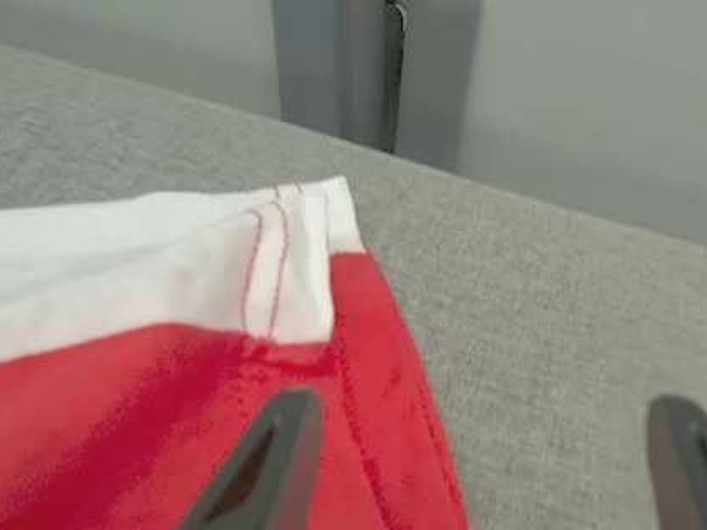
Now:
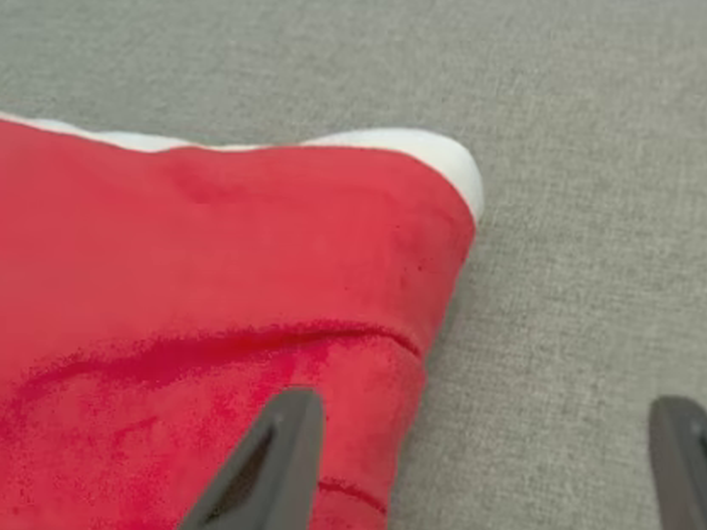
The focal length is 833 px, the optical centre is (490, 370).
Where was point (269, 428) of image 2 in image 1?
on the gripper
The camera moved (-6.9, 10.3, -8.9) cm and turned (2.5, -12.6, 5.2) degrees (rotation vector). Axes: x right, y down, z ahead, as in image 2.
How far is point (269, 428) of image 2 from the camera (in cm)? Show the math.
Match in image 1: it moves with the camera, so can't triangulate
Estimated depth ≈ 9.6 cm
